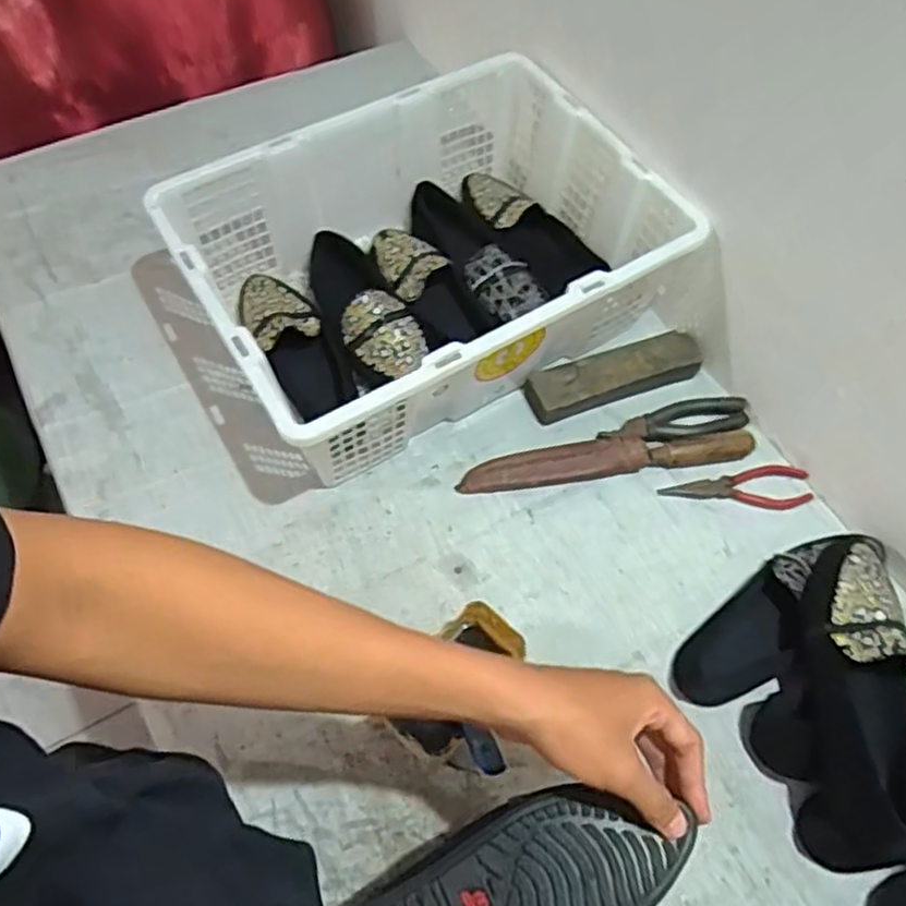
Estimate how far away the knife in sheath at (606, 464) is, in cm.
78.1
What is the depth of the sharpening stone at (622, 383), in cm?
82.4
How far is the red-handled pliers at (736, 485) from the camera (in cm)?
77.2
